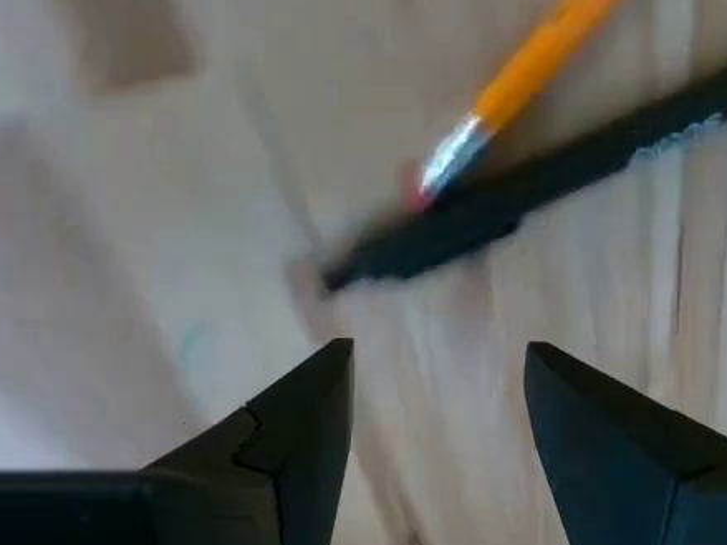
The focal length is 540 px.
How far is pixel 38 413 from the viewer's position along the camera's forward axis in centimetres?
12.7

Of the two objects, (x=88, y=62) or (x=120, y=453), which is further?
(x=120, y=453)

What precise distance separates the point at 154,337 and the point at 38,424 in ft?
0.13

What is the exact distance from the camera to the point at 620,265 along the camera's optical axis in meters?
0.12

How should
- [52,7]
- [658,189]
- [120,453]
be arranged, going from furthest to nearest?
[120,453] → [658,189] → [52,7]

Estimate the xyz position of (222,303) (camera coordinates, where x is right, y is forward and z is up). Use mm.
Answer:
(-30, 117, -7)

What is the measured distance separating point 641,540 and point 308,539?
4.3cm

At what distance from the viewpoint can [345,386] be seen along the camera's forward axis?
0.09 metres

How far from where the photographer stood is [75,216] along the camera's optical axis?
0.10 meters

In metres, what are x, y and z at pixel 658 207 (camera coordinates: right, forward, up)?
(0.064, 0.113, 0.014)

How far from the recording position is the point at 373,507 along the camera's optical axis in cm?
15.3

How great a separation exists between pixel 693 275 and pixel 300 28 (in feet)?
0.34

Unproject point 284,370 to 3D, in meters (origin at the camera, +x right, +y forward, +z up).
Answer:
(-0.018, 0.127, -0.023)

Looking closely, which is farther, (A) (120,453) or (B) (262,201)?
(A) (120,453)

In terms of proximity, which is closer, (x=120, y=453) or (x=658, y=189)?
(x=658, y=189)

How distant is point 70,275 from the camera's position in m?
0.11

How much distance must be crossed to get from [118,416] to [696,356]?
14.6 centimetres

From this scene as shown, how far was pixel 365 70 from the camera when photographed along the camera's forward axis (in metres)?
0.10

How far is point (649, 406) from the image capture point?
74mm

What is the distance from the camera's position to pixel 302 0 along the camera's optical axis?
0.09 metres

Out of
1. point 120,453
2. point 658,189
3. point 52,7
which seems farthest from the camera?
point 120,453

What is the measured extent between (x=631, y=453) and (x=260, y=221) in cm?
7.7

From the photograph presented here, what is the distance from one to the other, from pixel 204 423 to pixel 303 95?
0.08 meters
